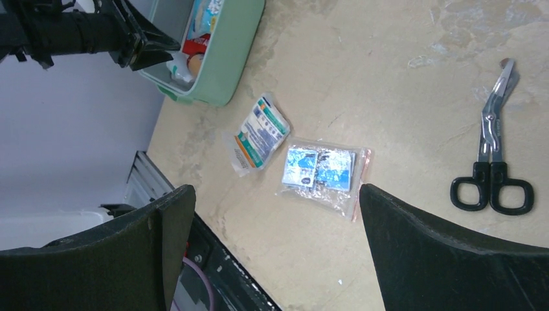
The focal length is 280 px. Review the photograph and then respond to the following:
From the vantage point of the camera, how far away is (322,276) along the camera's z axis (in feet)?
1.201

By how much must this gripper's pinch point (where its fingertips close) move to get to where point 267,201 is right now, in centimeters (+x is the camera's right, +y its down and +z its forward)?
(-1.7, 5.0, 29.0)

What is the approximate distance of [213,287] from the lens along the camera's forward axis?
0.484 metres

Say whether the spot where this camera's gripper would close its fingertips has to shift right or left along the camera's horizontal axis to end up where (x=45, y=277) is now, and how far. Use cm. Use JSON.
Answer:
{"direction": "left", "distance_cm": 4.4}

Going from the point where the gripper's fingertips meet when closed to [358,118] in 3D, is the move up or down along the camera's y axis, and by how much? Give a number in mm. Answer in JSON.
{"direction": "up", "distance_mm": 68}

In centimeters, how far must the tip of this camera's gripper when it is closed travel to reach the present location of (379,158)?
22.0

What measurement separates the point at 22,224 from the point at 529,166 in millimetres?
583

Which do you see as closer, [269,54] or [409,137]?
[409,137]

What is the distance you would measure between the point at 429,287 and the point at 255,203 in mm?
387

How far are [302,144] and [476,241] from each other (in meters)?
0.338

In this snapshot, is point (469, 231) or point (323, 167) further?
point (323, 167)

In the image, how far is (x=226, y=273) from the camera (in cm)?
48.0

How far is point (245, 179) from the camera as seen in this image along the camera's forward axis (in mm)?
479

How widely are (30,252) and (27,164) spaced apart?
0.730 m

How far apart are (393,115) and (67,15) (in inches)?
17.74

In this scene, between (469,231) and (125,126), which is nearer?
(469,231)

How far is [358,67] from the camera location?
36.3 cm

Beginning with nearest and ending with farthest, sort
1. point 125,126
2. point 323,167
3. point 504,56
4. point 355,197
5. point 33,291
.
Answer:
1. point 33,291
2. point 504,56
3. point 355,197
4. point 323,167
5. point 125,126

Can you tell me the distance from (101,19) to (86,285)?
18.18 inches

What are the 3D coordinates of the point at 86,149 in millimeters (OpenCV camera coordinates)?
(-458, -26, 660)

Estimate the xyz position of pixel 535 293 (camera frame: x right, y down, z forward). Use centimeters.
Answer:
(4.7, 2.5, 5.1)

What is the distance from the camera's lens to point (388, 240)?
4.38 inches

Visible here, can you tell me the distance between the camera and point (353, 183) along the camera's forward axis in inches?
13.78

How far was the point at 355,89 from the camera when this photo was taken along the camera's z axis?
362mm

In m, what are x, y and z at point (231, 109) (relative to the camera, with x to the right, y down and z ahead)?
(-0.089, -0.093, 0.518)

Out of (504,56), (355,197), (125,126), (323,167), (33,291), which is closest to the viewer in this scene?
(33,291)

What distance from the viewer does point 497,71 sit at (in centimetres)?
26.8
